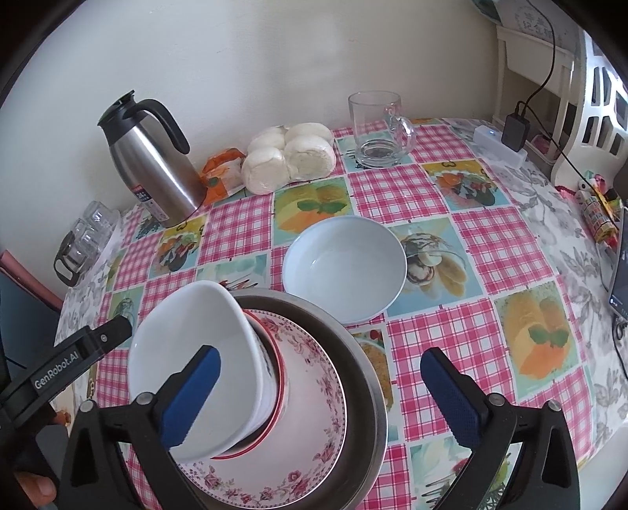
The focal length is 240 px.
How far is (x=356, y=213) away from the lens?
31.2 cm

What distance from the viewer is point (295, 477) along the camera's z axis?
0.144 m

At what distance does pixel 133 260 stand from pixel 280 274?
1.149ft

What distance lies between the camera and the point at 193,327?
0.149 m

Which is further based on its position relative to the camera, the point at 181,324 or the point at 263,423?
the point at 181,324

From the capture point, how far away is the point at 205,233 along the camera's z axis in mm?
366

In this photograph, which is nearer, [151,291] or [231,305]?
[231,305]

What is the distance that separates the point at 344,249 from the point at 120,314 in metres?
0.409

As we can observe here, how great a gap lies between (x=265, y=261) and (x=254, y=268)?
0.054 feet

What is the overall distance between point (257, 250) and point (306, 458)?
10.14 inches

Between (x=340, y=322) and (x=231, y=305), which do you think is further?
(x=340, y=322)

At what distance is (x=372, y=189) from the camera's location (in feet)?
1.081

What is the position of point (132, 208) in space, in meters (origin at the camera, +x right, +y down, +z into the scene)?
(-0.538, -0.198, 0.525)

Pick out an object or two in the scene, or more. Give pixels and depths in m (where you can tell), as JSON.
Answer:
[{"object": "clear glass mug", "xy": [379, 130]}, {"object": "white power strip", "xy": [499, 147], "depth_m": 0.311}]

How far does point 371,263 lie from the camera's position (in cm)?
23.8

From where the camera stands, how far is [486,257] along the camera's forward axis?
9.51 inches

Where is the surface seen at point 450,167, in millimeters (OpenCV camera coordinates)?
(220, -181, 326)

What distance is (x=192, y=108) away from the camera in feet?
1.254
